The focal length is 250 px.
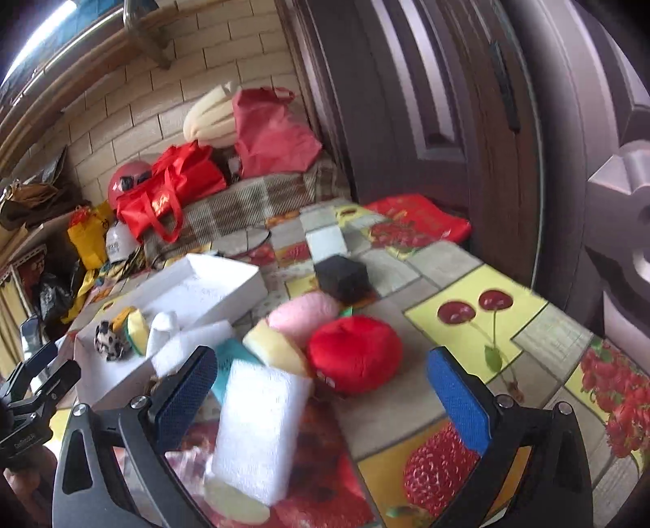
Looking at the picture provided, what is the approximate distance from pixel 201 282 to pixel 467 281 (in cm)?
42.7

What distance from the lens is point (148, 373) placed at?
0.680 ft

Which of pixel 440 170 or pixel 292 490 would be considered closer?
pixel 292 490

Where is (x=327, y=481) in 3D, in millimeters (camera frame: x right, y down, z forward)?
(3, 132, 120)

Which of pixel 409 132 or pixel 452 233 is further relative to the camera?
pixel 409 132

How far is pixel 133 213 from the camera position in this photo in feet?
2.138

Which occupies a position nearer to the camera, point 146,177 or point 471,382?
point 471,382

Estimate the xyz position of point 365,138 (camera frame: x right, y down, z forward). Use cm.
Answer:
(14.1, -45.3, 73.2)

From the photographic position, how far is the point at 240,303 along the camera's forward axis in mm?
308

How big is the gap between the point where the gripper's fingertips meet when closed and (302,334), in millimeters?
89

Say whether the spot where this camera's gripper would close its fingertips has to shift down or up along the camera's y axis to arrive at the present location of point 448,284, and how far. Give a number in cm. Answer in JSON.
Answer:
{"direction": "up", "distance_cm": 2.6}

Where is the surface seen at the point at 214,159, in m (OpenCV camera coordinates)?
(-0.400, -0.432, 0.801)

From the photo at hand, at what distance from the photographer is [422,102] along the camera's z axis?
0.542 m

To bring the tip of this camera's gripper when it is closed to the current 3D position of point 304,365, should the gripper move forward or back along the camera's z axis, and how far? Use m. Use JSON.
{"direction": "forward", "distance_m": 0.035}

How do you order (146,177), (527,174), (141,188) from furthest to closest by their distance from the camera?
1. (146,177)
2. (141,188)
3. (527,174)

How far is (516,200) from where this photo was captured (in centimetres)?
28.2

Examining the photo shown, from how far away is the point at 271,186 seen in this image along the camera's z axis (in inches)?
28.97

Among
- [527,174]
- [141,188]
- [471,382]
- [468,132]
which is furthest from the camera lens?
[141,188]

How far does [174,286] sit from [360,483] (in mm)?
470

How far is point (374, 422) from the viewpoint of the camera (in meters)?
0.154

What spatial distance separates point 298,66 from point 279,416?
3.603 ft

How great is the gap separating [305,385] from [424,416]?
9.0 centimetres

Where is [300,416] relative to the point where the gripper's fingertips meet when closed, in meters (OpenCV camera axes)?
(-0.014, 0.046, 0.001)

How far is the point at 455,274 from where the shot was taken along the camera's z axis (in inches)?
10.52

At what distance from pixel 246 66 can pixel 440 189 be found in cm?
99.9

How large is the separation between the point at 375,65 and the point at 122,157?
3.784 ft

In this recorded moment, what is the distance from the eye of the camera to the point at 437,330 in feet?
0.697
